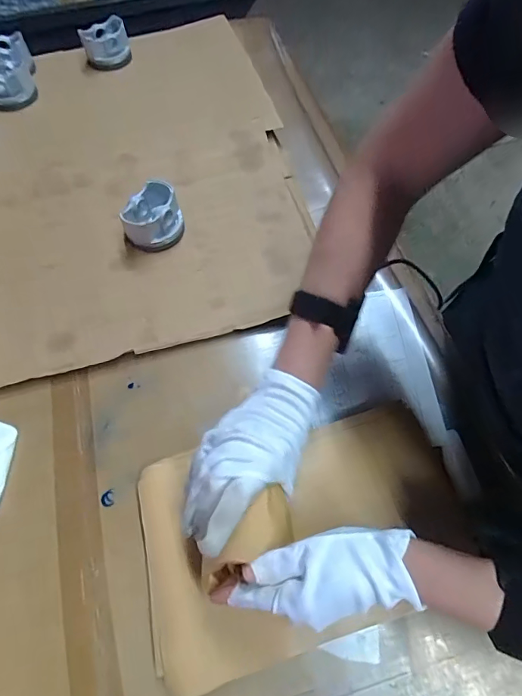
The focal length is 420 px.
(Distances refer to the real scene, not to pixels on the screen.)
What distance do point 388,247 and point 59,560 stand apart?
1.469 feet

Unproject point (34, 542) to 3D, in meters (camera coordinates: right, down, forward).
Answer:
(-0.228, 0.196, 0.428)

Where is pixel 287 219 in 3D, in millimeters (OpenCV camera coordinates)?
(38, -186, 616)

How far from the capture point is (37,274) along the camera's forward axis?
0.575 m

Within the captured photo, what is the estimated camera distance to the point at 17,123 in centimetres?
77.5

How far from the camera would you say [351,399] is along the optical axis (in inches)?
19.77

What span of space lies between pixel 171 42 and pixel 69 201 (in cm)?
45.0

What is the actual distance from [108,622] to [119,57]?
0.908 meters

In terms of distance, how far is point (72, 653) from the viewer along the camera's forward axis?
396 millimetres

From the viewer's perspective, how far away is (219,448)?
37.7 cm

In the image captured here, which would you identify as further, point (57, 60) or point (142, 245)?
point (57, 60)

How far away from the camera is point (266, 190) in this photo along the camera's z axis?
2.124 ft

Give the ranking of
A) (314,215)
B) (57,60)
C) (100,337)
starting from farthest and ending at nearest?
(57,60), (314,215), (100,337)

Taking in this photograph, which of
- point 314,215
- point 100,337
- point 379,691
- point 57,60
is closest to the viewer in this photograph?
point 379,691

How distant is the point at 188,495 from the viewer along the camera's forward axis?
1.271 ft

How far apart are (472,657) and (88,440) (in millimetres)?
438

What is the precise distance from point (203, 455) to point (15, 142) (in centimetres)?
74.7

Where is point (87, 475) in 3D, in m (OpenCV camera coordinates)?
(-0.189, 0.139, 0.464)

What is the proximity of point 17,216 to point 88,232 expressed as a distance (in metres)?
0.109

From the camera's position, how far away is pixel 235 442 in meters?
0.371

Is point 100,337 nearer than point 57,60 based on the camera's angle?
Yes

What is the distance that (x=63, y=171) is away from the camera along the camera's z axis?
654 mm

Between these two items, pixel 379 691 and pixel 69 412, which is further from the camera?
pixel 69 412
